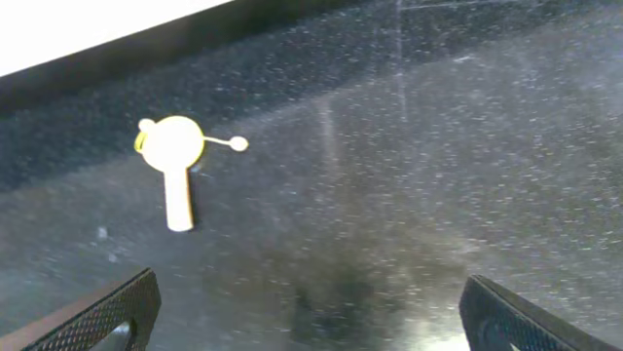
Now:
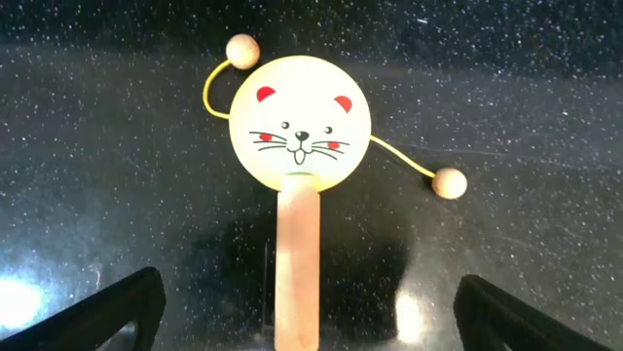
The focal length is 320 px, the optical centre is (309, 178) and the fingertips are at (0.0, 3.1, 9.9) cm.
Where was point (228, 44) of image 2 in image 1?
[139, 124]
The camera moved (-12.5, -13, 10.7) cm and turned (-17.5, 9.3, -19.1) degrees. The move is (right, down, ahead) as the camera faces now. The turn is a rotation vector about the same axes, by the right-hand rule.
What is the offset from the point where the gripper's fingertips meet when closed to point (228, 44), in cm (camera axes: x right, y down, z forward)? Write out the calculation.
Same point in image 1: (139, 124)
Lens distortion: small
Without the rotation = (139, 124) rotated by (17.5, -9.3, 19.1) degrees = (88, -78)
Shift in x = 88 - 228 = -140 px
Pixels from centre = 88 - 309 = -221 px
Depth = (focal length * move right - pixels from centre * move ahead) / shift = (320 * (-12.5) - (-221) * 10.7) / (-140) = (-4000 - (-2364.7)) / (-140) = -1635.3 / (-140) = 11.7 cm
Right of the camera = (x - centre x) * depth / focal length = (228 - 309) * 11.7 / 320 = -3.0 cm
Down from the camera = (y - centre y) * depth / focal length = (44 - 178) * 11.7 / 320 = -4.9 cm
From the fingertips = (right, down, depth) - fingertips = (-3.0, -4.9, 11.7) - (0.0, 3.1, 9.9) = (-3.0, -8.0, 1.8) cm
Would closing now pinch that exact spot? no
